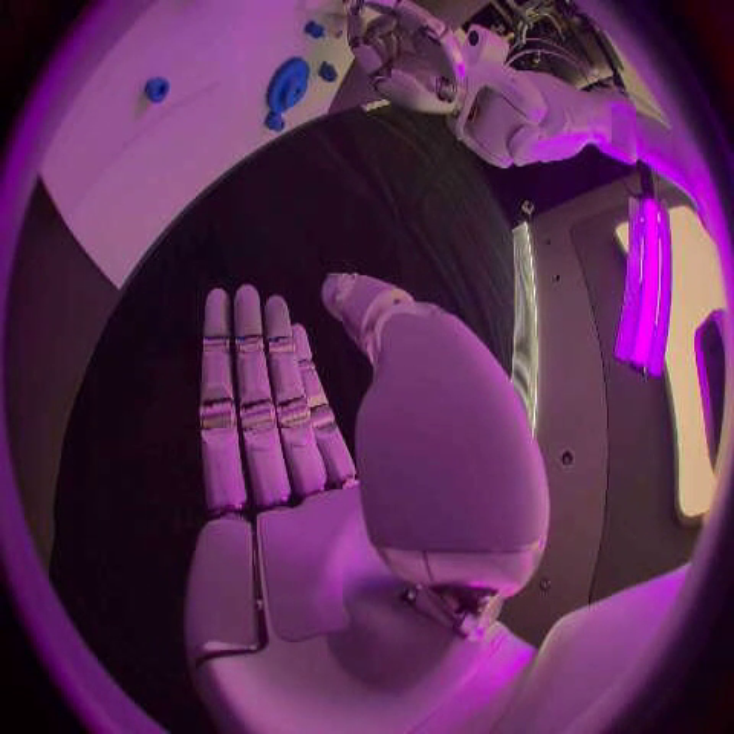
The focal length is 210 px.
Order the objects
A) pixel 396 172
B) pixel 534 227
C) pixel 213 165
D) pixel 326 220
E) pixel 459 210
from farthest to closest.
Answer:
pixel 534 227 > pixel 459 210 > pixel 396 172 > pixel 326 220 > pixel 213 165

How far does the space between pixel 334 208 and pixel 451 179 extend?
115.0cm

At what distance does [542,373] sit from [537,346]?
7.95 inches

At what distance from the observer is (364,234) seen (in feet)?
2.145

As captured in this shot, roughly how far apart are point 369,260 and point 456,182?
1186 mm

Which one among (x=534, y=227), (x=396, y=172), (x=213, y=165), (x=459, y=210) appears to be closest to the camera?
(x=213, y=165)

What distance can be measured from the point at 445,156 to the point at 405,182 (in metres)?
0.817

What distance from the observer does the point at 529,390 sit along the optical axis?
1.172 metres

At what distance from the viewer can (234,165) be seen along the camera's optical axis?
0.185 metres

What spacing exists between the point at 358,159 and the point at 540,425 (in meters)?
1.586

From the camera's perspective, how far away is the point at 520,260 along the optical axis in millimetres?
1663

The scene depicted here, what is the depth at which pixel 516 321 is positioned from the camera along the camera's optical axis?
145.4 cm

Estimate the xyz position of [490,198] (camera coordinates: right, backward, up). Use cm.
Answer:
(132.9, -162.5, 140.0)

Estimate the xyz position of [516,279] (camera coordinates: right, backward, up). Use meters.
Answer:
(1.505, -1.617, 0.683)

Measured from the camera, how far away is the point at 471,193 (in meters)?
1.335

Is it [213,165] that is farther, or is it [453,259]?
[453,259]

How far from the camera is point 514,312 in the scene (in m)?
1.494

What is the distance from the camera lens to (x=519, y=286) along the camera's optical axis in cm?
156.0

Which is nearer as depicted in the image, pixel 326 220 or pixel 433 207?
pixel 326 220

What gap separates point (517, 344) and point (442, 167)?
121.6cm

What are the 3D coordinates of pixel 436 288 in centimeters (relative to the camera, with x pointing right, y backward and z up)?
(33.7, -87.4, 28.3)

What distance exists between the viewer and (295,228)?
502 millimetres

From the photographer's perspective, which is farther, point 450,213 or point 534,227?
point 534,227
